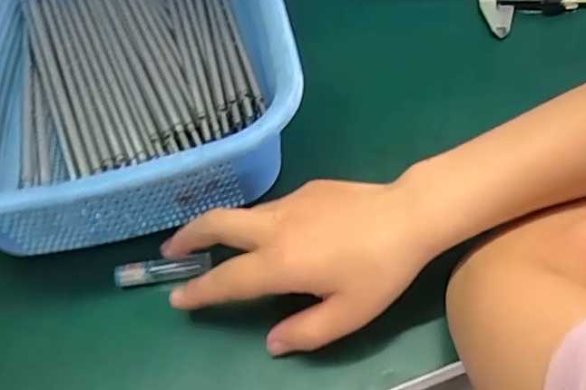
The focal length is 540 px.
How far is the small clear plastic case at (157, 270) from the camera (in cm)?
34.0
